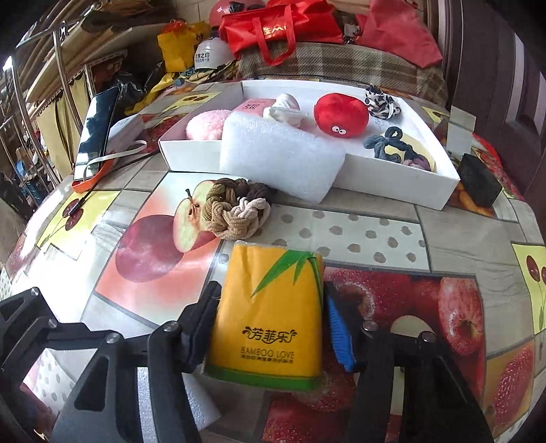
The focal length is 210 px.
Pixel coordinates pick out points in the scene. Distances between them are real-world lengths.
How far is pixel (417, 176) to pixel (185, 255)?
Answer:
0.190 m
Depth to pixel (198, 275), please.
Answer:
0.133 m
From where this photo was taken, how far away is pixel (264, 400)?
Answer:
0.081 m
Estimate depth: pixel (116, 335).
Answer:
0.061 m
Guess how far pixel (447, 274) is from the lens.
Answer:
0.115 m
